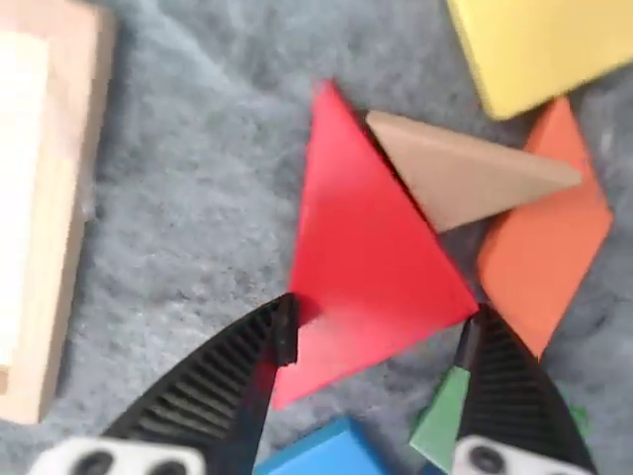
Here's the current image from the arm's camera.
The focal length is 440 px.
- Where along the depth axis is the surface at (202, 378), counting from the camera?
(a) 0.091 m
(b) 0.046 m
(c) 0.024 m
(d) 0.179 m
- (a) 0.091 m
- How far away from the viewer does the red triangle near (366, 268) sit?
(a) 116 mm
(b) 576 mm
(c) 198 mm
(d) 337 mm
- (a) 116 mm
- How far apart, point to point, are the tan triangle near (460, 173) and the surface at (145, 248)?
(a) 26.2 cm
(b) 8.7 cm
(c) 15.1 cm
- (b) 8.7 cm
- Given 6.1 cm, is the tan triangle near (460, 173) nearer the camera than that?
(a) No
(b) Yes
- (a) No
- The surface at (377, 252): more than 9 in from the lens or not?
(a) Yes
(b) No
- (b) No
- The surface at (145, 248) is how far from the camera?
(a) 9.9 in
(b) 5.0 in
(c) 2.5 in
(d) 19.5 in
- (b) 5.0 in
